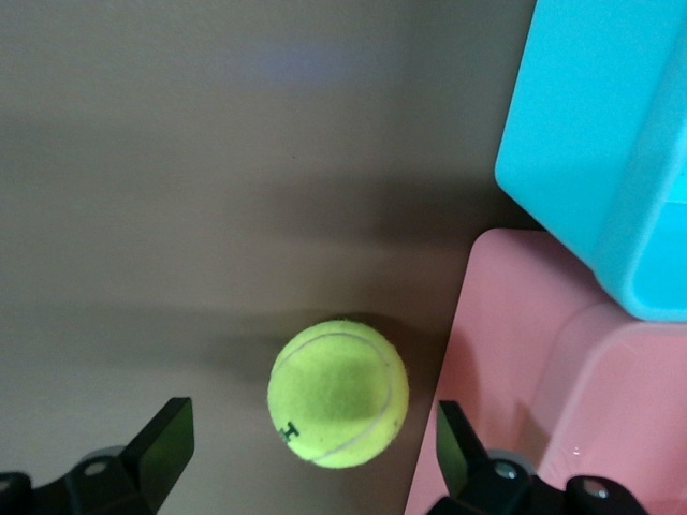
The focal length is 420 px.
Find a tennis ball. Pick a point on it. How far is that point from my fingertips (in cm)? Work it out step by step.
Where the fingertips would meet: at (318, 410), depth ≈ 16.4 cm
Tennis ball: at (337, 391), depth ≈ 17.5 cm
Forward = object depth - fingertip depth = 17.5 - 16.4 = 1.1 cm
Right of the fingertips ≈ 0.7 cm
Down from the fingertips ≈ -0.4 cm
Total distance = sqrt(forward^2 + right^2 + down^2) = sqrt(1.1^2 + 0.7^2 + (-0.4)^2) = 1.4 cm
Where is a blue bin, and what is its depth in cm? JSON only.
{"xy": [593, 158], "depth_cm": 12.4}
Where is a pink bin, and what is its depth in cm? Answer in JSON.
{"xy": [564, 381], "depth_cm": 12.5}
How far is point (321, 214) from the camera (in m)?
0.196
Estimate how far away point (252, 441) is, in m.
0.248
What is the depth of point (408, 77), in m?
0.176
